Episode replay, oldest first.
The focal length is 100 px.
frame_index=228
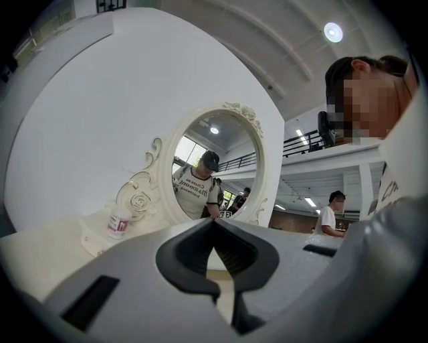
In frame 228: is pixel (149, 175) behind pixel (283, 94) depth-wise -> No.
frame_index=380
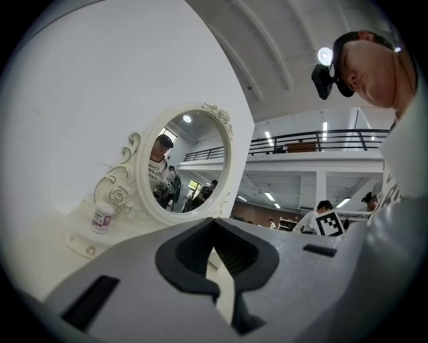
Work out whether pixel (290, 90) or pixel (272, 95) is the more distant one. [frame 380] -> Pixel (272, 95).
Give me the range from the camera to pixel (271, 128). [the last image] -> Approx. 4.244 meters.
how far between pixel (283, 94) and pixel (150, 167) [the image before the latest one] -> Approx. 5.004 meters.
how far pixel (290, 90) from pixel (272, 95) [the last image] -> Approx. 0.763 meters.
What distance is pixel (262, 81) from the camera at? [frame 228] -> Approx. 2.913 meters.
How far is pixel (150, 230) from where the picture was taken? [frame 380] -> Approx. 0.331 meters.
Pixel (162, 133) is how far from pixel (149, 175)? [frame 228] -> Approx. 0.158 meters.
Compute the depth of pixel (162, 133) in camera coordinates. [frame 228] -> Approx. 0.336 meters.
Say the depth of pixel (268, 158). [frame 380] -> Approx. 2.603 meters.
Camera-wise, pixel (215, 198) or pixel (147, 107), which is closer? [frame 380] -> Pixel (147, 107).
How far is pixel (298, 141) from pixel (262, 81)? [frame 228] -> Approx. 2.669 meters.
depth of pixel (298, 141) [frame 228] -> Approx. 2.528 meters.
